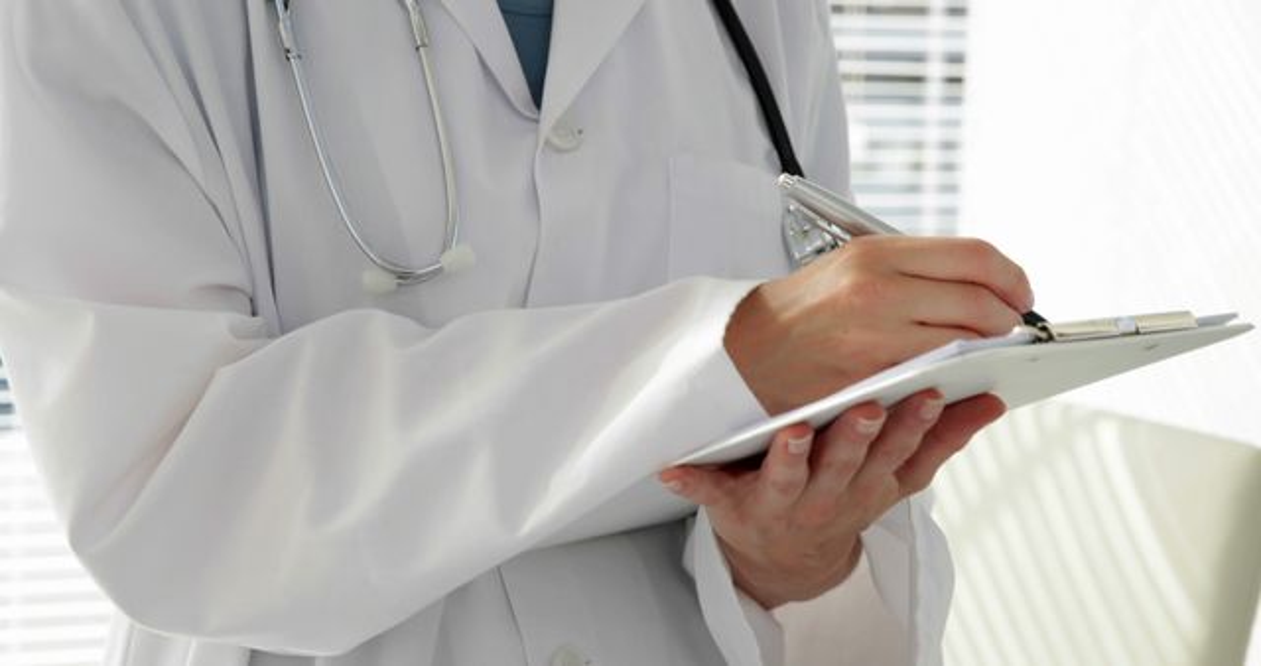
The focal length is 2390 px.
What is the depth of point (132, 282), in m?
1.034
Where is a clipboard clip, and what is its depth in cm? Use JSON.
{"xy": [1114, 328], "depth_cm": 91.7}
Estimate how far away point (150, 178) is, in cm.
104.2
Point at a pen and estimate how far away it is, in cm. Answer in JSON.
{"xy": [848, 219], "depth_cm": 105.9}
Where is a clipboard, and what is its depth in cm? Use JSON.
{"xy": [952, 377], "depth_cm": 90.0}
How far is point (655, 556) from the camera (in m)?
1.141
